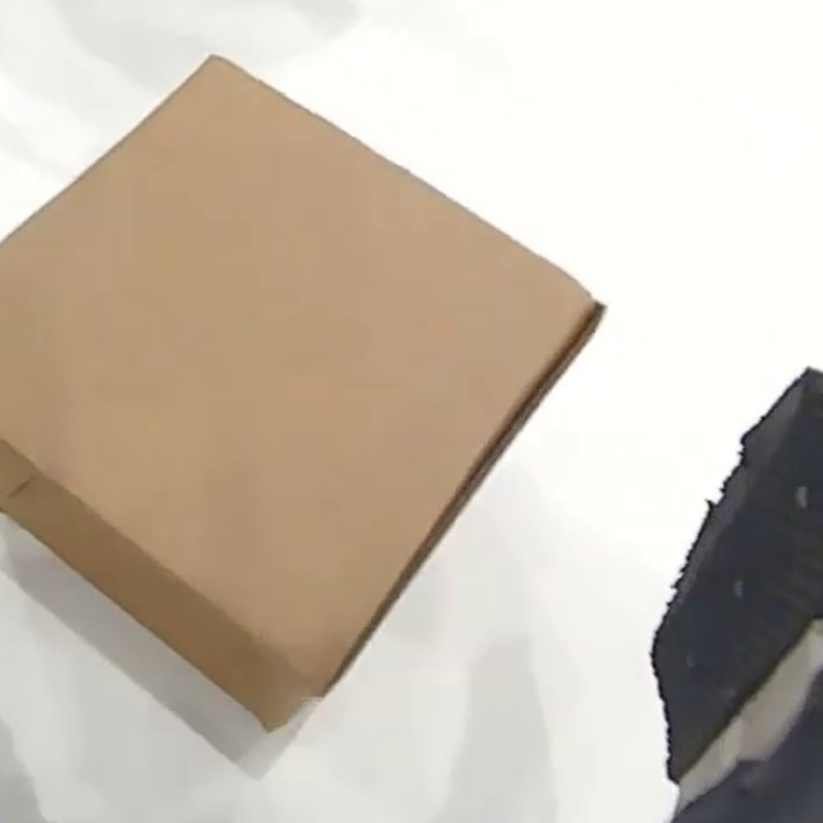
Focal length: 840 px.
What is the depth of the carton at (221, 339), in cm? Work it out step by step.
Real size ~ 8.3 cm
Opposite edges: (55, 198), (446, 530)
Size in the image = sqrt((446 - 55)**2 + (530 - 198)**2) = 513 px
Distance from the camera = focal length * real size / size in the image = 840 * 8.3 / 513 = 13.6 cm
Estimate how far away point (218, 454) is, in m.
0.123
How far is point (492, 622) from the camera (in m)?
0.193
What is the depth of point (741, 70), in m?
0.287
